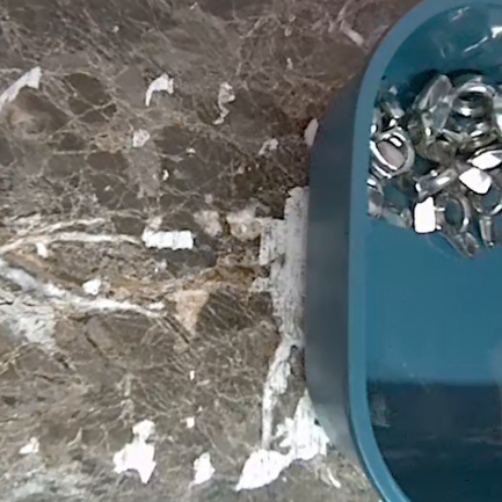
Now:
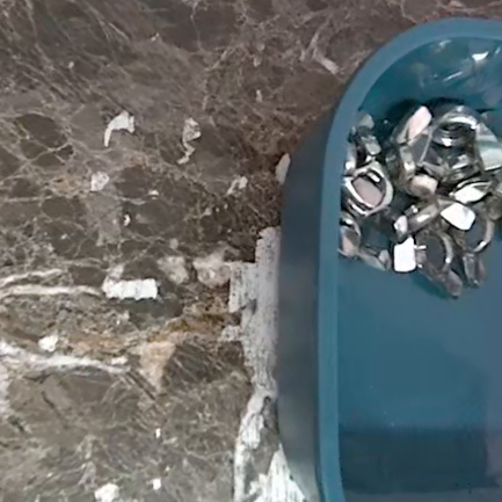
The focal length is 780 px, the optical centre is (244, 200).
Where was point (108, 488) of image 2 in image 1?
[145, 424]
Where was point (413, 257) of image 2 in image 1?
[432, 219]
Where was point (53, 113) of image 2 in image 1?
[99, 73]
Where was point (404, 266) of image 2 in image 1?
[424, 226]
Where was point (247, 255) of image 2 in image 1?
[277, 212]
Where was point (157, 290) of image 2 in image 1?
[192, 241]
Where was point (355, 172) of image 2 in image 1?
[379, 136]
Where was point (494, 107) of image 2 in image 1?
out of view
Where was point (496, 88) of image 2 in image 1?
out of view
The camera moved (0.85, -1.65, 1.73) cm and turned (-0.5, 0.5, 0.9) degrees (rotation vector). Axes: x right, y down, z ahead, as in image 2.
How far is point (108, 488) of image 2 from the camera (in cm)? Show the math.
Same point in image 1: (145, 424)
Lens distortion: small, but non-square pixels can throw off triangulation
Estimated depth ≈ 25.0 cm
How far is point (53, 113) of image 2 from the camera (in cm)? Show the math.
Same point in image 1: (99, 73)
Lens distortion: small, but non-square pixels can throw off triangulation
Estimated depth ≈ 25.5 cm
